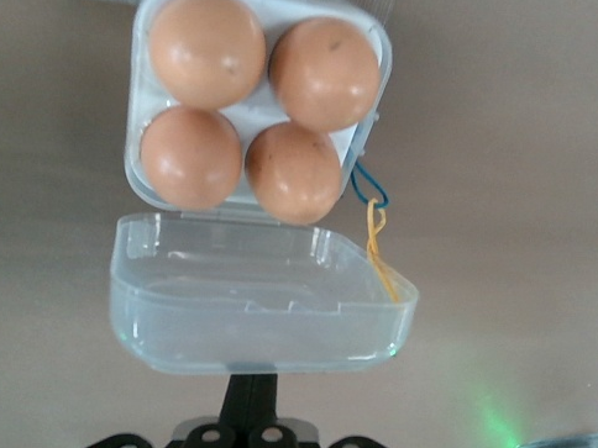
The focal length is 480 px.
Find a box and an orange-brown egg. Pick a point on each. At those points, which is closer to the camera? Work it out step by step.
Box: pixel (239, 119), depth: about 20.1 cm
Orange-brown egg: pixel (206, 48), depth: about 16.1 cm
Compare the depths: 16.1 < 20.1
Answer: orange-brown egg
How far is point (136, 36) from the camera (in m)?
0.173
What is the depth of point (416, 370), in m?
0.426
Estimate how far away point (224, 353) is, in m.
0.166
